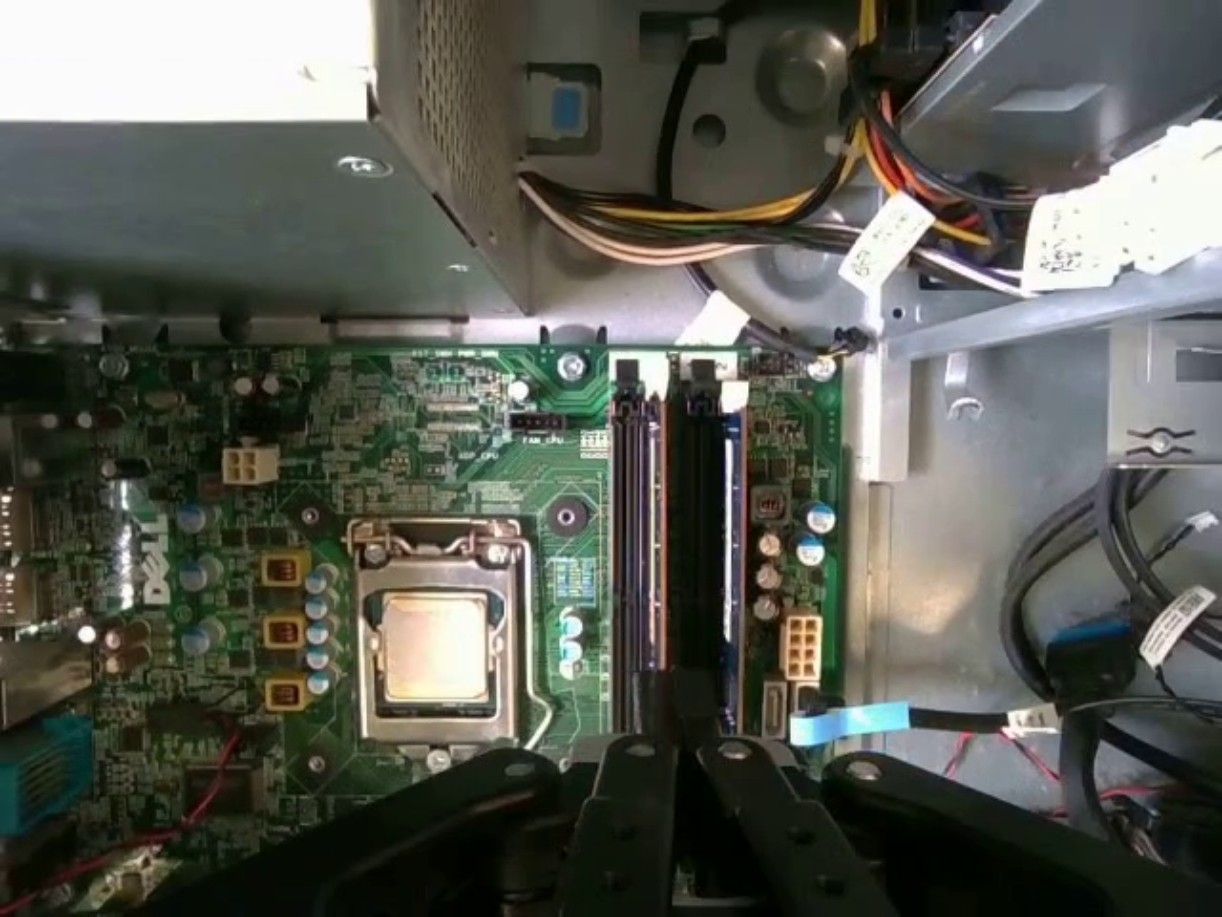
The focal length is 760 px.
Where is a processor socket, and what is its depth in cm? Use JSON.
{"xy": [434, 660], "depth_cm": 21.9}
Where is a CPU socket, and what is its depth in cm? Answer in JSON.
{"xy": [443, 583], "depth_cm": 21.8}
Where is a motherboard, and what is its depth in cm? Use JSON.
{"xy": [312, 574], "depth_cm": 21.5}
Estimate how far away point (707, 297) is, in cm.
22.2
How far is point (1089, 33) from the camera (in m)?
0.131
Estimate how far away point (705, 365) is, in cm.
20.1
